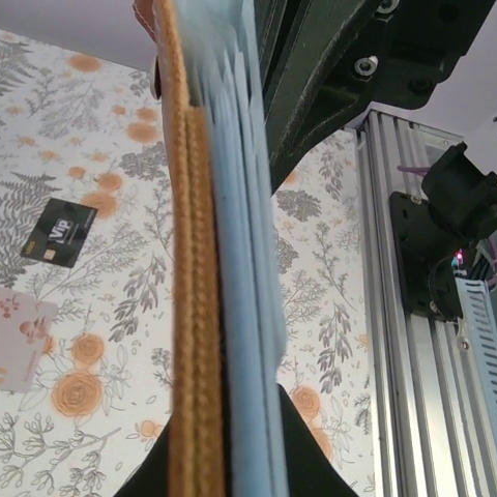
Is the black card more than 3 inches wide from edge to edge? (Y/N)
N
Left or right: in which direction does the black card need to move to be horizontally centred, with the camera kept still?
right
